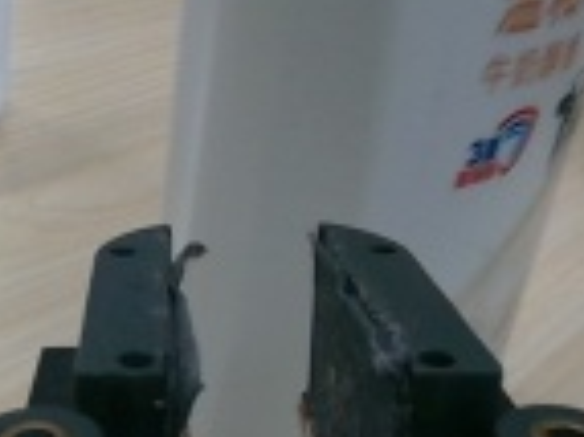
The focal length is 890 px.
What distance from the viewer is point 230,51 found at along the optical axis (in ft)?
0.43

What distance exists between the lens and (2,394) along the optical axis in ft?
0.68

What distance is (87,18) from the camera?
48.4 cm

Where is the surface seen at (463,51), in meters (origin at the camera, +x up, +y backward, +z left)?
(0.023, -0.128, -0.023)

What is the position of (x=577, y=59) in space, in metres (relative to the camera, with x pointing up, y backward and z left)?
(0.025, -0.150, -0.045)

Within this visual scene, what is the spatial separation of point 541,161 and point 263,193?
0.162 feet

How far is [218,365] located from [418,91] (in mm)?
56

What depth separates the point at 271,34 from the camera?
12.7 centimetres

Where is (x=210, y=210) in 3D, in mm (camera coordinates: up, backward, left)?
(1, -139, 13)

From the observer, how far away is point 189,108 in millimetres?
143

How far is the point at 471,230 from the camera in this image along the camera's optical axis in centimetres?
14.5

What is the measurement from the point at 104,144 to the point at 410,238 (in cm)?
22.9

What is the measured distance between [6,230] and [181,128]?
0.15 metres

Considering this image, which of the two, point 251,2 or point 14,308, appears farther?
point 14,308

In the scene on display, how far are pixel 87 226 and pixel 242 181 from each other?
0.16 metres

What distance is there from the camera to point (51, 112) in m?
0.36

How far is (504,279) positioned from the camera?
0.17 m

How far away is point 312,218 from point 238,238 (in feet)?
0.04

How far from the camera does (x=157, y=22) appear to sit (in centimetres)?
49.7
